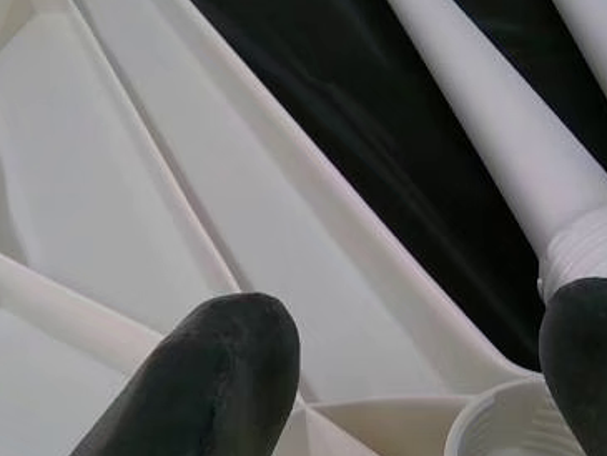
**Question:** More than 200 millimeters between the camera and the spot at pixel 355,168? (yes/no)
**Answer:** Yes.

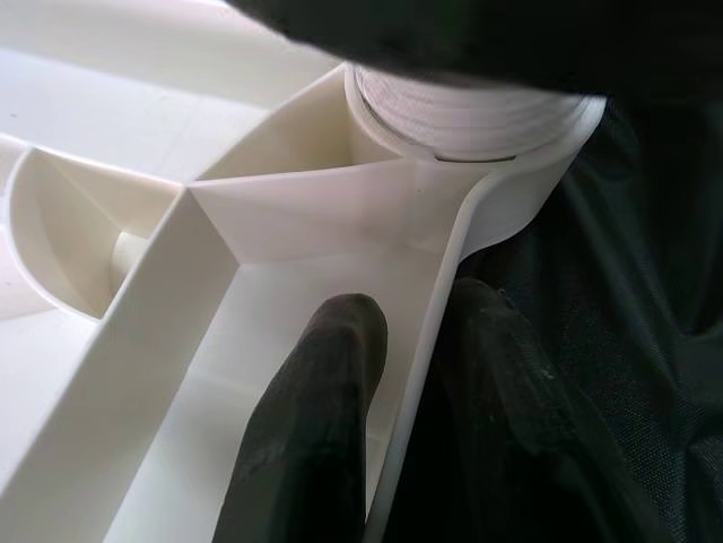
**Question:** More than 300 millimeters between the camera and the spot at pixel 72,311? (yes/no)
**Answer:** No.

